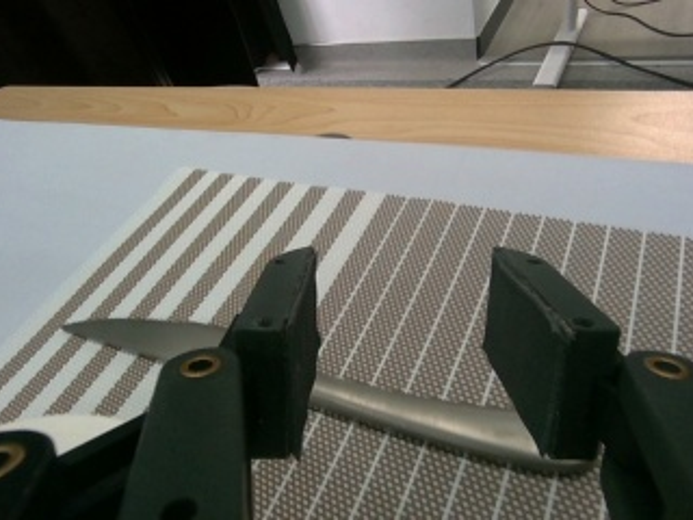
Q1. Please tell me the depth of pixel column 572, row 59 as seen from the camera. (Unit: meters) Just the number.
A1. 1.46

Q2. Work out whether pixel column 546, row 193 or pixel column 590, row 85 is the more distant one.
A2. pixel column 590, row 85

Q3. depth from camera for pixel column 120, row 349
(Unit: meters) Just the number.
A3. 0.21

